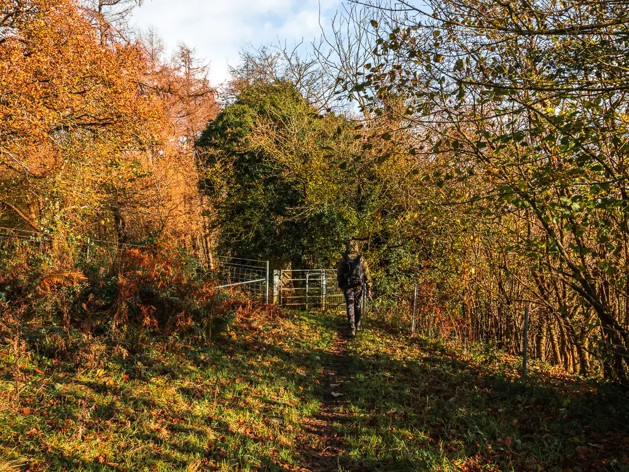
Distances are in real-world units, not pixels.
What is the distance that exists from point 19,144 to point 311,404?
8929mm

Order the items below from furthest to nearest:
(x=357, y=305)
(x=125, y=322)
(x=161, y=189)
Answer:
1. (x=161, y=189)
2. (x=357, y=305)
3. (x=125, y=322)

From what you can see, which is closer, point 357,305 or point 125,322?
point 125,322

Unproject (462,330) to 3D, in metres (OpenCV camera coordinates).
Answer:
(3.59, 2.28, 10.12)

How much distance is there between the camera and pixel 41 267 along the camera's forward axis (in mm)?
7395

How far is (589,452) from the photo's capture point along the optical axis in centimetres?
443

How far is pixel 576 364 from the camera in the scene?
852 centimetres

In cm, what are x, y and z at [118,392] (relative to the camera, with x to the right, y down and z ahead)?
(-245, 196, 523)

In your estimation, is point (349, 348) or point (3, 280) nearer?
point (3, 280)

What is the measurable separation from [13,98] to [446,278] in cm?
1046

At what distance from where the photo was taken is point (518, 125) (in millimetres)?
6207

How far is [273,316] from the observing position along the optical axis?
10.6m

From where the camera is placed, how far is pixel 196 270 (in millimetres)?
9367

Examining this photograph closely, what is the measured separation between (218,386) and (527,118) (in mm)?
5719

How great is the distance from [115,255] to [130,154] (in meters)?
6.28

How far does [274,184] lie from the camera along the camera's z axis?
53.4ft

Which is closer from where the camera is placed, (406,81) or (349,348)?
(406,81)

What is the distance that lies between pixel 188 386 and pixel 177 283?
2.78 metres

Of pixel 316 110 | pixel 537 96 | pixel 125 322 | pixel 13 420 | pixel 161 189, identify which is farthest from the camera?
pixel 161 189

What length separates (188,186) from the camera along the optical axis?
68.0ft

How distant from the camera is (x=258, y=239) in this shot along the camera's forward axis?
1681 centimetres

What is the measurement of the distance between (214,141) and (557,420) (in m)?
15.9

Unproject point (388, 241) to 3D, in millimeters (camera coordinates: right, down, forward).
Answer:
(2682, 211, 15141)
